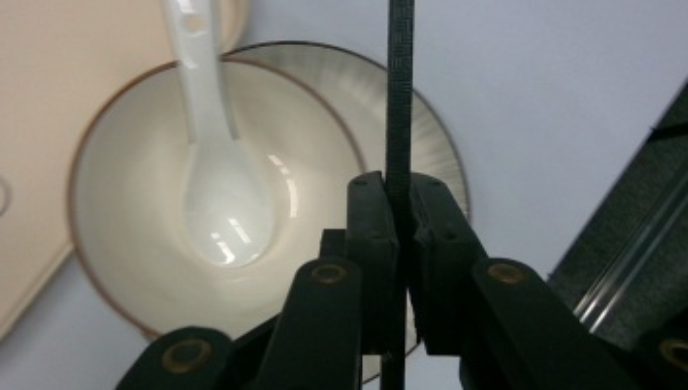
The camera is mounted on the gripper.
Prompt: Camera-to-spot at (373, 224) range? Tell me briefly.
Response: Estimated at 8.2 centimetres.

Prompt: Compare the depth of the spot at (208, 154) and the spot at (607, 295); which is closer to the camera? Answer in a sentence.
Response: That's the spot at (208, 154).

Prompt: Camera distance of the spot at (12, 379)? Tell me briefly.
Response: Depth: 22.6 centimetres.

